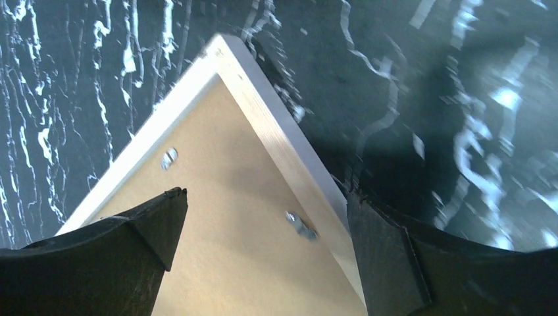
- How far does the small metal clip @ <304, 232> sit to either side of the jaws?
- Close to 0.9 inches to the right.
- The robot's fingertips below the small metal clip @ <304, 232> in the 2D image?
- No.
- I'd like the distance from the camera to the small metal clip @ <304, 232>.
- It's about 6.8 inches away.
